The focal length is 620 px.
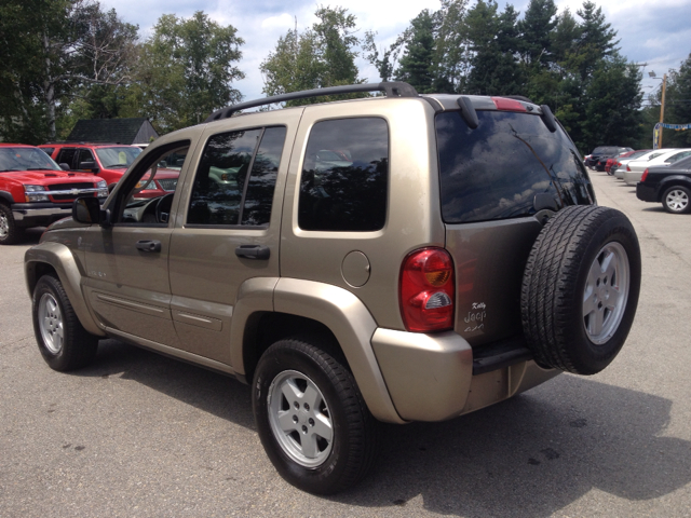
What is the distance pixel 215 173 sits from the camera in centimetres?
369

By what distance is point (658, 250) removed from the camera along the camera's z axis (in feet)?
34.1

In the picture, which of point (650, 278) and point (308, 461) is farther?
point (650, 278)

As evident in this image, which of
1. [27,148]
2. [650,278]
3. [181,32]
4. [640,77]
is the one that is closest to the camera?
[650,278]

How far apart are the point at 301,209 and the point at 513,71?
263ft

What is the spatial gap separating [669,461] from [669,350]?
2124 mm

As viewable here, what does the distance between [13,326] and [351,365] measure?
5.10 m

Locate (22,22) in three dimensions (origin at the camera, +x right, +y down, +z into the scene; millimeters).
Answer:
(-11445, -8388, 21953)

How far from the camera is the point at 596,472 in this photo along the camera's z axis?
10.7ft

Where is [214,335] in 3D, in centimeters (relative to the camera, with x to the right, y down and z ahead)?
(-76, 44, 360)

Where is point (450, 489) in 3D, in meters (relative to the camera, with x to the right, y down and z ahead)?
(0.53, 1.16, 3.13)

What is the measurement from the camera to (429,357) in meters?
2.64

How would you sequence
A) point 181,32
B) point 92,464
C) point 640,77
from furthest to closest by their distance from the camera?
1. point 640,77
2. point 181,32
3. point 92,464

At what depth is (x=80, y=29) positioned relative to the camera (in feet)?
143

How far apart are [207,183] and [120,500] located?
179 cm

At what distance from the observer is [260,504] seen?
304cm

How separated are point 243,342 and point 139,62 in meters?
44.4

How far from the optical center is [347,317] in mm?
2801

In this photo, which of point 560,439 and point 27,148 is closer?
point 560,439

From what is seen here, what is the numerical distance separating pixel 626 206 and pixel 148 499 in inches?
701

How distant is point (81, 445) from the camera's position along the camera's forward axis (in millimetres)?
3736

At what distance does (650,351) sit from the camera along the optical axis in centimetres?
521
